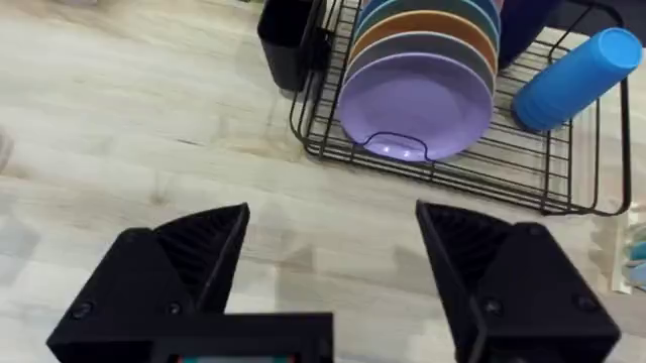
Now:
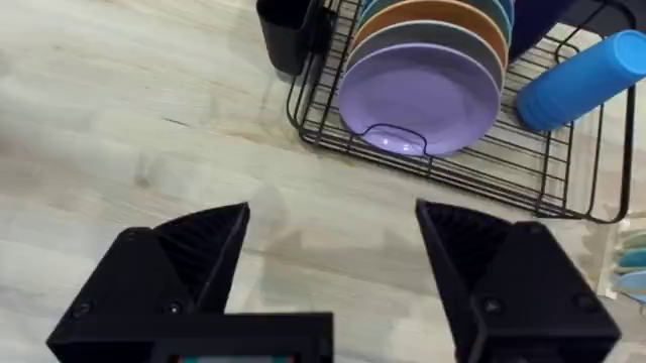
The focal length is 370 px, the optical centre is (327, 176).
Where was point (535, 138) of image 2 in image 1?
[535, 138]
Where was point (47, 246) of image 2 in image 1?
[71, 266]
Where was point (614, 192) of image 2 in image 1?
[616, 185]
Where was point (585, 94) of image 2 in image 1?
[579, 91]
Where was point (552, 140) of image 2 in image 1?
[552, 139]
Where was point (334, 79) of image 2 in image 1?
[335, 93]
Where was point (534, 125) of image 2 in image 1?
[533, 126]
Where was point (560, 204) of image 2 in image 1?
[565, 200]
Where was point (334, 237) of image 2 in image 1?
[343, 244]
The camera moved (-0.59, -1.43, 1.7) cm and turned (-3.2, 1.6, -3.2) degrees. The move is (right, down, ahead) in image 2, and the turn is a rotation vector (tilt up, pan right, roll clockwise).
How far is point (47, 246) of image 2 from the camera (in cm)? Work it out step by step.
In image 1: (71, 266)
Lens distortion: small
Corrected for the turn = (71, 266) rotated by (3.2, -1.6, 3.2) degrees = (54, 231)
Disparity in y = 231 - 246 = -15 px
Pixels from centre = 231 - 176 = 55 px
Depth = (focal length * move down - pixels from centre * move ahead) / disparity = (370 * (-1.43) - 55 * 1.7) / (-15) = (-529.1 - 93.5) / (-15) = -622.6 / (-15) = 41.5 cm
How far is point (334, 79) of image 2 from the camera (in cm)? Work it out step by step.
In image 1: (335, 93)
Lens distortion: small
Corrected for the turn = (335, 93) rotated by (3.2, -1.6, 3.2) degrees = (330, 71)
Disparity in y = 71 - 79 = -8 px, too small to triangulate
Depth by eye: about 50.0 cm
